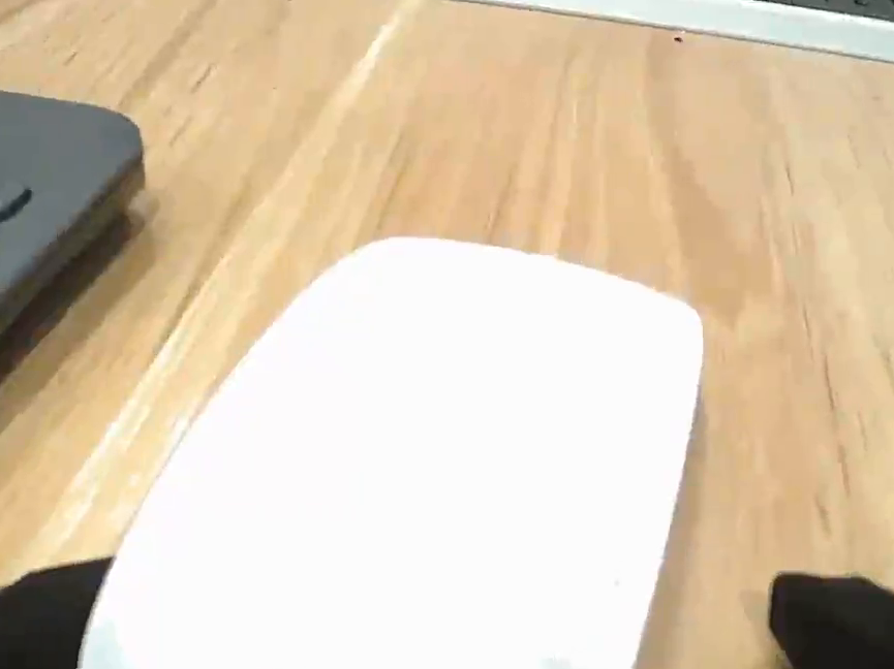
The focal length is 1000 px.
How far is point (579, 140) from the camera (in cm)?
23.3
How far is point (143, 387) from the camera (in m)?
0.151
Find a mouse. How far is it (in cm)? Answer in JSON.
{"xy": [390, 575], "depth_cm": 10.4}
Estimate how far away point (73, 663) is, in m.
0.097
